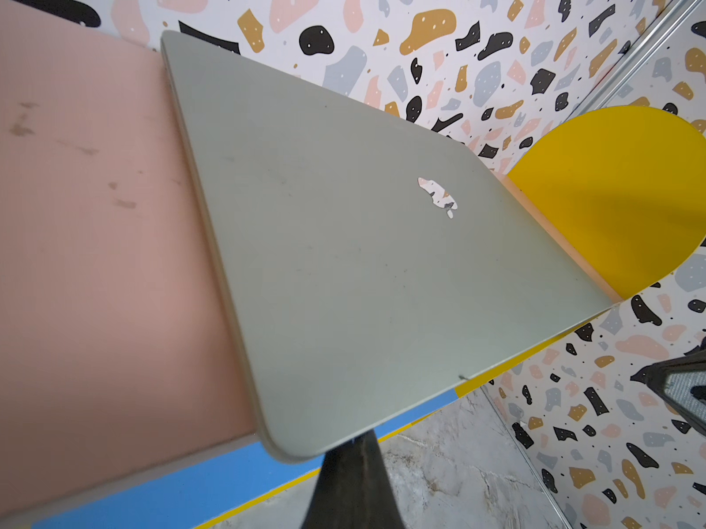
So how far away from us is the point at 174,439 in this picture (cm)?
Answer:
approximately 6.4 centimetres
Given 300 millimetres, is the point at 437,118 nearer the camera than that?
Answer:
no
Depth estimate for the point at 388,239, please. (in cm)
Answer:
approximately 13.4 centimetres
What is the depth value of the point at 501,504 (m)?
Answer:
approximately 0.546 metres
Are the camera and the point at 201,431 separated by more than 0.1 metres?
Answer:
no
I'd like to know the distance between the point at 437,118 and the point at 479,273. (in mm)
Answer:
approximately 366 millimetres
